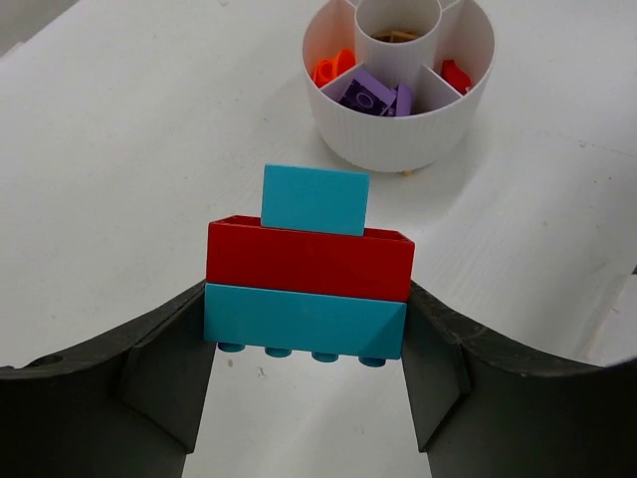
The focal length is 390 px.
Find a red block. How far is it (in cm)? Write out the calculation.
Pixel: (368, 266)
Endpoints: (208, 247), (411, 267)
Size in the image = sqrt((411 - 208)^2 + (267 - 247)^2) = 204 px
True size ≈ 6.3 cm
Depth = focal length * true size / size in the image = 390 * 6.3 / 204 = 12.0 cm
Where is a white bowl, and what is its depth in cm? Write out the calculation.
Pixel: (376, 143)
Endpoints: (307, 86), (485, 86)
Size in the image = 485 - 307 = 178 px
True size ≈ 13.0 cm
Depth = focal length * true size / size in the image = 390 * 13.0 / 178 = 28.5 cm
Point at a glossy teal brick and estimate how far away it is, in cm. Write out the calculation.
Pixel: (313, 199)
Endpoints: (263, 195), (366, 205)
Size in the image = sqrt((366 - 263)^2 + (205 - 195)^2) = 103 px
True size ≈ 3.2 cm
Depth = focal length * true size / size in the image = 390 * 3.2 / 103 = 12.1 cm
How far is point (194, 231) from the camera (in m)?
0.364
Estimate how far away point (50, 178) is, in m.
0.406
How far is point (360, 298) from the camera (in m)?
0.122
